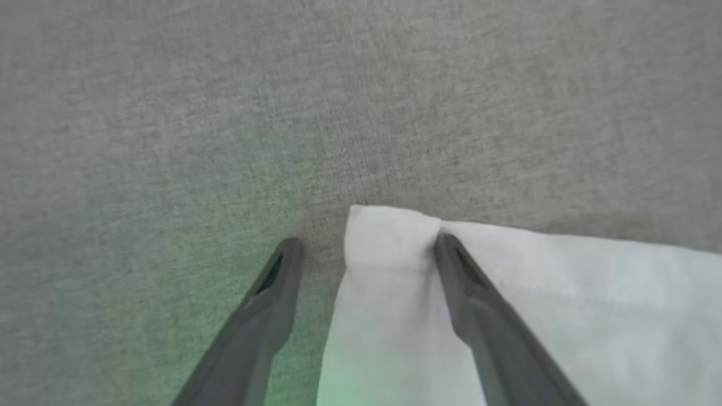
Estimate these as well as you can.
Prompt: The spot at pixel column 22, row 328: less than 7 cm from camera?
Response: nope

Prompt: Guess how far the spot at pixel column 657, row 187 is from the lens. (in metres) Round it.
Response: It's about 0.11 m away.

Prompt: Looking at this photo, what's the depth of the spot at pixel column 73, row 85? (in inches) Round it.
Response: 5 in from the camera.

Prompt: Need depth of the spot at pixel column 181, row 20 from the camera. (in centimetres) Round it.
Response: Depth: 13 cm.

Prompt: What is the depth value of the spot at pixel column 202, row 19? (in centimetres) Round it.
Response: Estimated at 13 cm.

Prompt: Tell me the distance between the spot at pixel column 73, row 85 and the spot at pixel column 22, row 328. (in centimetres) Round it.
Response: Just about 10 cm.

